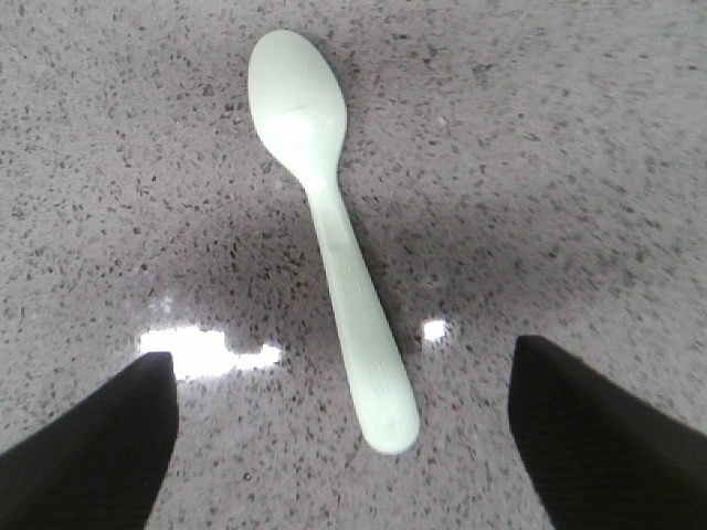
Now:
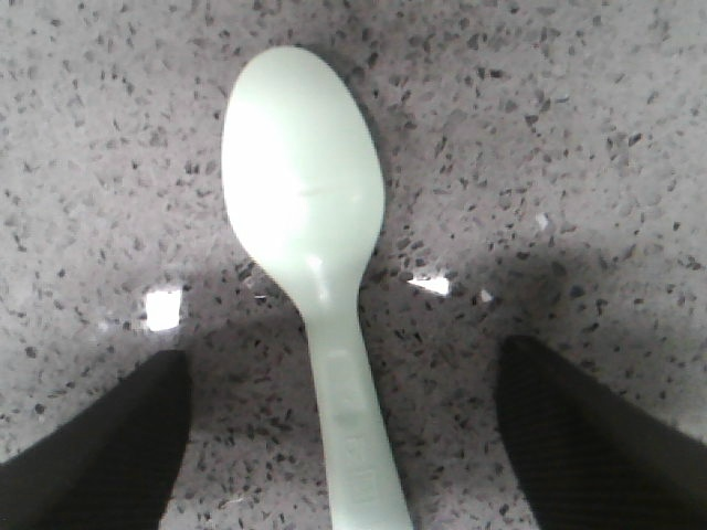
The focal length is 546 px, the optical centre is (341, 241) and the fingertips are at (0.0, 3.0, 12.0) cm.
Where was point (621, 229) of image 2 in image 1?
[488, 121]
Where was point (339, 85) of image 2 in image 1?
[313, 49]
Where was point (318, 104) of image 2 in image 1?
[302, 59]
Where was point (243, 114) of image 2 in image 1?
[258, 66]
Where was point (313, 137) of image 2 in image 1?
[300, 77]
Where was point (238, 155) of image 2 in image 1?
[258, 89]
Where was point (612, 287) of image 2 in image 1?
[488, 156]
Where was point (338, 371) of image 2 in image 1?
[329, 218]
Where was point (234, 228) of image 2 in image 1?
[259, 136]
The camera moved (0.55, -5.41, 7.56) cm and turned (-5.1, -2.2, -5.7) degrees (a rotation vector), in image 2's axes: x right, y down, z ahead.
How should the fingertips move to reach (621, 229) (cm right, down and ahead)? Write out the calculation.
Same point in image 1: (488, 121)
Lens distortion: small
Corrected for the turn = (488, 121) rotated by (5.1, 2.2, 5.7) degrees = (528, 84)
Parallax in y = 84 - 229 = -145 px
Pixels from centre = 84 - 241 = -157 px
Depth = (focal length * move down - pixels from centre * move ahead) / parallax = (546 * (-5.41) - (-157) * 7.56) / (-145) = (-2953.86 - (-1186.92)) / (-145) = -1766.94 / (-145) = 12.2 cm
Right of the camera = (x - centre x) * depth / focal length = (621 - 341) * 12.2 / 546 = 6.3 cm
Down from the camera = (y - centre y) * depth / focal length = (229 - 241) * 12.2 / 546 = -0.3 cm
Offset = (right, down, depth) - fingertips = (6.3, -0.3, 12.2) - (0.0, 3.0, 12.0) = (6.3, -3.3, 0.2) cm
If I closed now, would that point be between the fingertips? no
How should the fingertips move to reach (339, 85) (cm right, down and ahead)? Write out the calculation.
Same point in image 1: (313, 49)
Lens distortion: small
Corrected for the turn = (313, 49) rotated by (5.1, 2.2, 5.7) degrees = (356, -8)
Parallax in y = -8 - 85 = -93 px
Pixels from centre = -8 - 241 = -249 px
Depth = (focal length * move down - pixels from centre * move ahead) / parallax = (546 * (-5.41) - (-249) * 7.56) / (-93) = (-2953.86 - (-1882.44)) / (-93) = -1071.42 / (-93) = 11.5 cm
Right of the camera = (x - centre x) * depth / focal length = (339 - 341) * 11.5 / 546 = 0.0 cm
Down from the camera = (y - centre y) * depth / focal length = (85 - 241) * 11.5 / 546 = -3.3 cm
Offset = (right, down, depth) - fingertips = (0.0, -3.3, 11.5) - (0.0, 3.0, 12.0) = (0.0, -6.3, -0.5) cm
If I closed now, would that point be between the fingertips? no
